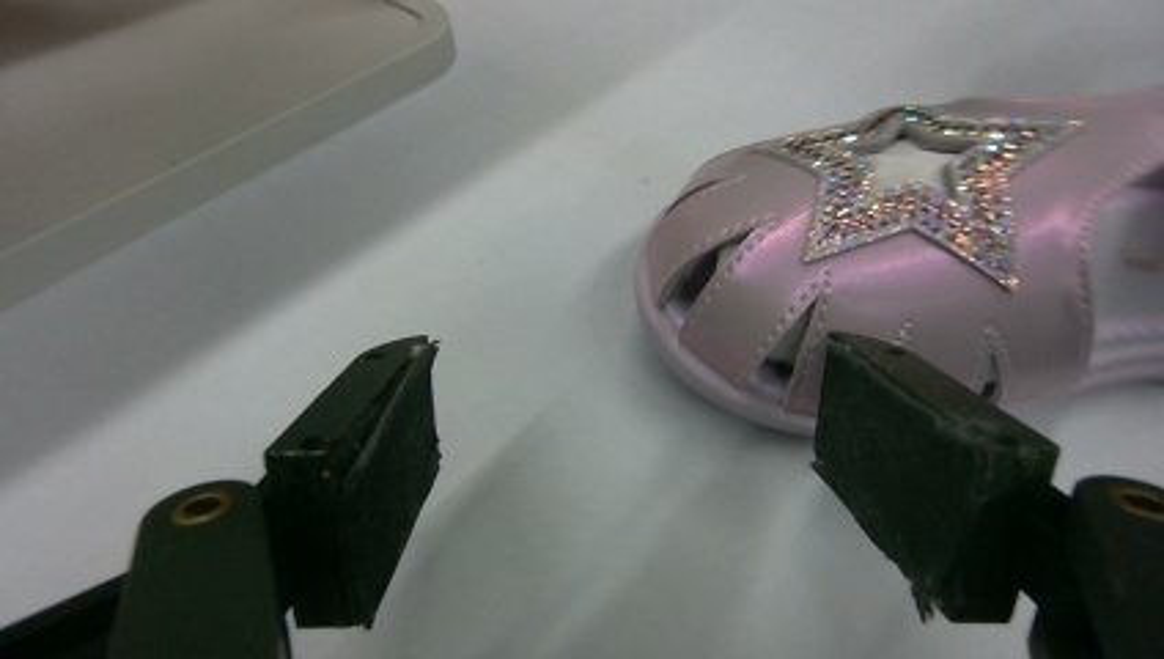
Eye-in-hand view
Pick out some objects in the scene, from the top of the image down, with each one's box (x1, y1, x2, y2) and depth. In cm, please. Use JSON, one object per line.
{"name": "gray plastic tray", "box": [0, 0, 453, 308], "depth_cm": 17.7}
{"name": "pink shoe", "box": [637, 88, 1164, 434], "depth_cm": 10.0}

